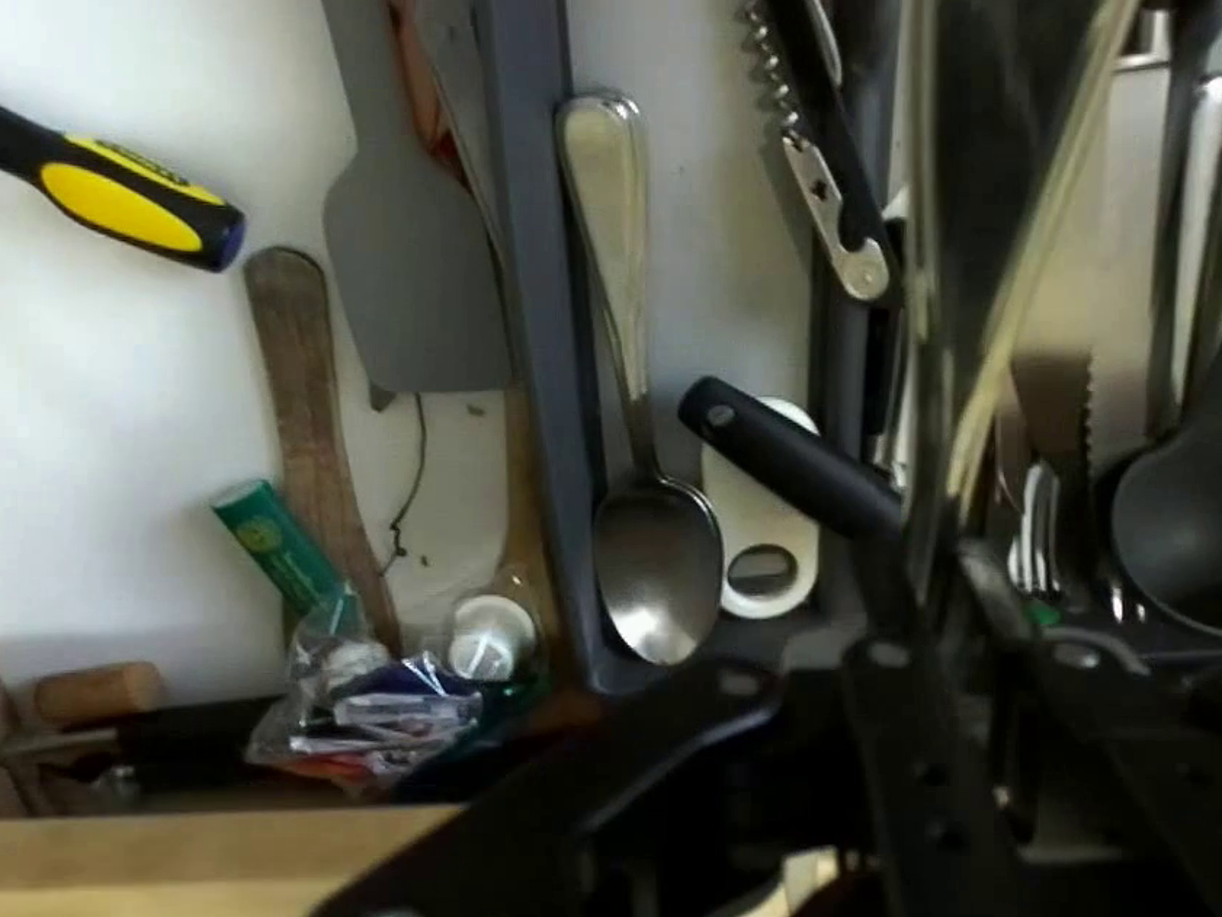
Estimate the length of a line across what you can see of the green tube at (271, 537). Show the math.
Physical size: about 5.7 cm
Edges: (233, 488), (322, 601)
Size in pixels = sqrt((322 - 233)^2 + (601 - 488)^2) = 144 px
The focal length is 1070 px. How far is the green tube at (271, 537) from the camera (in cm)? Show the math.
Distance from the camera = focal length * physical size / size in pixels = 1070 * 5.7 / 144 = 42.4 cm
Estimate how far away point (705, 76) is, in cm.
35.0
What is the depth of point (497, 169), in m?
0.336
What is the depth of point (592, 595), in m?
0.432
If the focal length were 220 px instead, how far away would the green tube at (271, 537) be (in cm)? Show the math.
Distance from the camera = focal length * physical size / size in pixels = 220 * 5.7 / 144 = 8.7 cm
